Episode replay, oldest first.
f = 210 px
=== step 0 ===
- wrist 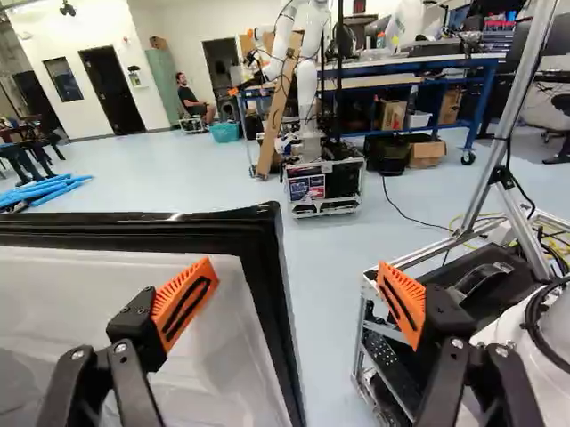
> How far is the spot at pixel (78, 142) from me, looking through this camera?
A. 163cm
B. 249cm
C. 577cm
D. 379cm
C
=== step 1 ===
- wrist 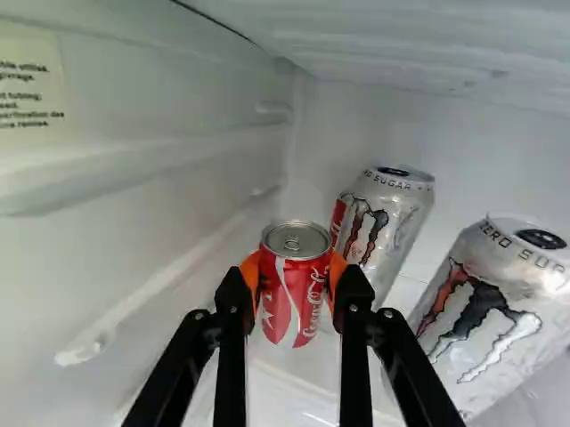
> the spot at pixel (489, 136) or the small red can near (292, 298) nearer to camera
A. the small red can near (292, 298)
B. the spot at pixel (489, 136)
A
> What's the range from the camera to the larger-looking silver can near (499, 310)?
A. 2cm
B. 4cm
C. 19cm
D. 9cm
D
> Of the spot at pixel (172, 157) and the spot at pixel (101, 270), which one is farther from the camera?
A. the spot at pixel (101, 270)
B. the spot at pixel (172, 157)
B
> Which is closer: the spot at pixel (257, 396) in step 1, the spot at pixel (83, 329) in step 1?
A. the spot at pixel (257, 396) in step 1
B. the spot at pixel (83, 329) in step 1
B
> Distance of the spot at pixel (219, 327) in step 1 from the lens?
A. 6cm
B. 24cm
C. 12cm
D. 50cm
C
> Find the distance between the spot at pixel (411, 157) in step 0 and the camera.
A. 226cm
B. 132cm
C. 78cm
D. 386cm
A
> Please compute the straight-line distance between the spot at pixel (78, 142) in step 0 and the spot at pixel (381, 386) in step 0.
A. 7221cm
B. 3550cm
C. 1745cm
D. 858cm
D
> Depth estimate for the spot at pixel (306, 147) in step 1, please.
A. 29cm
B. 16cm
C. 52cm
A
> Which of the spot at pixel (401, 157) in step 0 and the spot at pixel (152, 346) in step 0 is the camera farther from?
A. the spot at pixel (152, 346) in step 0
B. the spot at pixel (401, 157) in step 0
B
